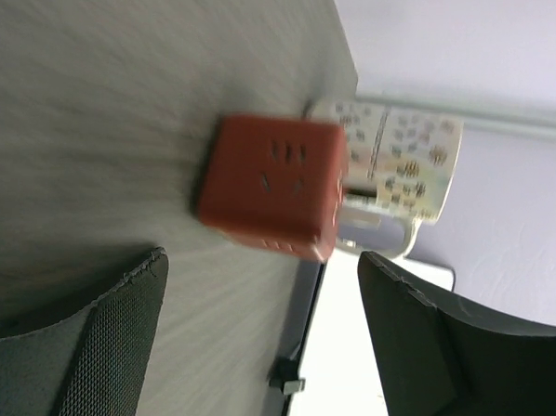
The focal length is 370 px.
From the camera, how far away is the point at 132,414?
0.361 ft

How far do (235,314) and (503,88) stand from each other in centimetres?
42.6

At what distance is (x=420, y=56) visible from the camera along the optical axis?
402 millimetres

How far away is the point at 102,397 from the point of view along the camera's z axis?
90 mm

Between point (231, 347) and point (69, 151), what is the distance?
190 millimetres

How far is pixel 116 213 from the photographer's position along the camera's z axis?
0.382 feet

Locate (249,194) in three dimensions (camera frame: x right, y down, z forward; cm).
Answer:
(-1.2, -0.6, 15.7)

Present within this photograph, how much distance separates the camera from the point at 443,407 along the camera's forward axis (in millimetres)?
80

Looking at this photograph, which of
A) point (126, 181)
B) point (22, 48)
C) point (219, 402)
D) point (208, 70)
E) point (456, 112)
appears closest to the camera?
point (22, 48)

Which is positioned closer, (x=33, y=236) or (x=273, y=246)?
(x=33, y=236)

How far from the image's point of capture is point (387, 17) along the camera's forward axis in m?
0.331

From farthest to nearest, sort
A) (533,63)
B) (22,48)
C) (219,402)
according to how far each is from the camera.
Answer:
(533,63)
(219,402)
(22,48)

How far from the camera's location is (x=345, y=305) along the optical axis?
1.408 ft

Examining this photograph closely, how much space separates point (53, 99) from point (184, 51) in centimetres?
5.8

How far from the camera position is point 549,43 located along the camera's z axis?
31.6cm

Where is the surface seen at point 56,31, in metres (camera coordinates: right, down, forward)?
(-0.052, -0.042, 0.085)

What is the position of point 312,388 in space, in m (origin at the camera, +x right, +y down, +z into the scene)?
(0.040, 0.205, 0.411)

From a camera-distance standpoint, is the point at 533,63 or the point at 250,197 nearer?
the point at 250,197

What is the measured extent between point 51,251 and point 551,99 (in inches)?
21.86

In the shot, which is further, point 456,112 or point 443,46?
point 456,112

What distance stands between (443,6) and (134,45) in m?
0.279

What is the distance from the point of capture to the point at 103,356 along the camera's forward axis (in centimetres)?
9.1

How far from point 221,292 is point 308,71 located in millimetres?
177
